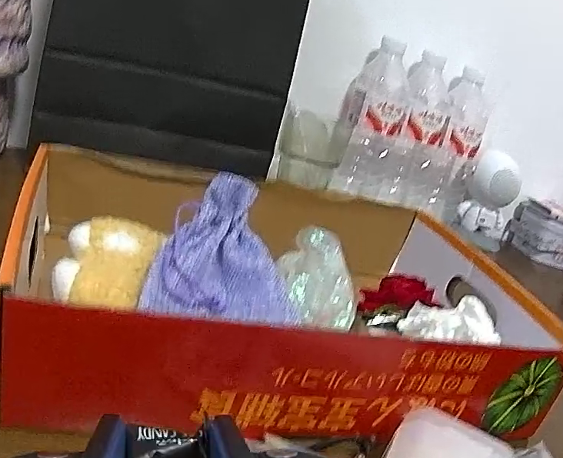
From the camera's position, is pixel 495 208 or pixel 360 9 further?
pixel 495 208

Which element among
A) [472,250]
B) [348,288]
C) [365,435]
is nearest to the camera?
[365,435]

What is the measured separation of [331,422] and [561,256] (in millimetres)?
684

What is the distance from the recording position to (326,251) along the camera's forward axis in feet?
1.16

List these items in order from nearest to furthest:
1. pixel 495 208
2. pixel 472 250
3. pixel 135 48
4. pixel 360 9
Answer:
pixel 472 250
pixel 135 48
pixel 360 9
pixel 495 208

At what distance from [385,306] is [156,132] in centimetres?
31.0

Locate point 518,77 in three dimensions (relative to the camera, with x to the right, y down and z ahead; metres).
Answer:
(0.358, -0.226, 0.784)

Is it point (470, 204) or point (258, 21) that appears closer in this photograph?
point (258, 21)

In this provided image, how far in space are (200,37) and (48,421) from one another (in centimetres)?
43.2

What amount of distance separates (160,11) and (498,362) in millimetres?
445

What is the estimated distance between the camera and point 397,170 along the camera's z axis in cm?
74.0

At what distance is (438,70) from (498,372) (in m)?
0.51

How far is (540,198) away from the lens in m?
0.87

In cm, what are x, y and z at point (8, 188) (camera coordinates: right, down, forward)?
(-25.3, -4.3, 49.6)

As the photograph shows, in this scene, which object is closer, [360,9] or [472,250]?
[472,250]

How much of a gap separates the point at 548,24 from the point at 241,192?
684mm

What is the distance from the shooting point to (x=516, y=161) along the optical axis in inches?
32.91

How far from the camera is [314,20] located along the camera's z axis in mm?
692

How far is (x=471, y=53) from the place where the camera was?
29.71 inches

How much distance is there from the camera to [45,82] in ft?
1.73

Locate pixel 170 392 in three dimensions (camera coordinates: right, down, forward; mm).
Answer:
(-47, 70, 237)

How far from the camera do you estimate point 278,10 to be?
0.56 meters

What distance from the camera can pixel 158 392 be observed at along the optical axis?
0.23m
